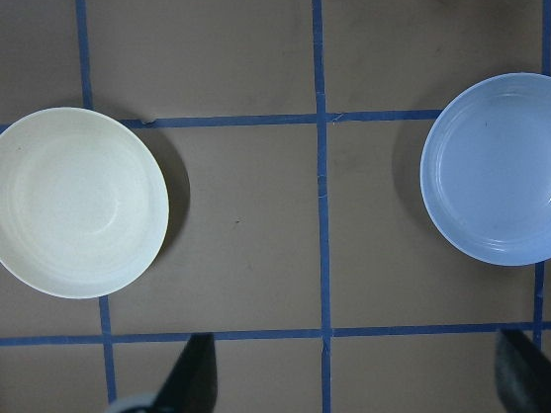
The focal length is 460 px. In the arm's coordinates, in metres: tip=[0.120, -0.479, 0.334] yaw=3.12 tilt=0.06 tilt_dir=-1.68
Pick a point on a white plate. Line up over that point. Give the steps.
White plate: pixel (80, 200)
Spot straight below the gripper: (329, 211)
Gap right in the picture ~ -0.267 m
Gap up in the picture ~ 0.019 m
Picture right, in the arm's axes = (cos(yaw), sin(yaw)) = (cos(3.12), sin(3.12)) = (-1.000, 0.022)
Picture up, in the arm's axes = (-sin(yaw), cos(yaw)) = (-0.022, -1.000)
Move = gap right * picture right + gap up * picture up = -0.267 * (-1.000, 0.022) + 0.019 * (-0.022, -1.000) = (0.267, -0.025) m
Target = tip + move = (0.120, -0.479) + (0.267, -0.025) = (0.387, -0.504) m
Length of the move = sqrt(0.267**2 + (-0.025)**2) = 0.268 m
Lined up before the move (within 0.02 m)? 0.268 >= 0.02, so no
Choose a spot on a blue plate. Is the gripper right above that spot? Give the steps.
Blue plate: pixel (515, 167)
Spot straight below the gripper: (329, 211)
Gap right in the picture ~ 0.201 m
Gap up in the picture ~ 0.044 m
Picture right, in the arm's axes = (cos(yaw), sin(yaw)) = (cos(3.12), sin(3.12)) = (-1.000, 0.022)
Picture up, in the arm's axes = (-sin(yaw), cos(yaw)) = (-0.022, -1.000)
Move = gap right * picture right + gap up * picture up = 0.201 * (-1.000, 0.022) + 0.044 * (-0.022, -1.000) = (-0.202, -0.040) m
Target = tip + move = (0.120, -0.479) + (-0.202, -0.040) = (-0.082, -0.519) m
Length of the move = sqrt((-0.202)**2 + (-0.040)**2) = 0.206 m
Lined up (within 0.02 m)? 0.206 >= 0.02, so no
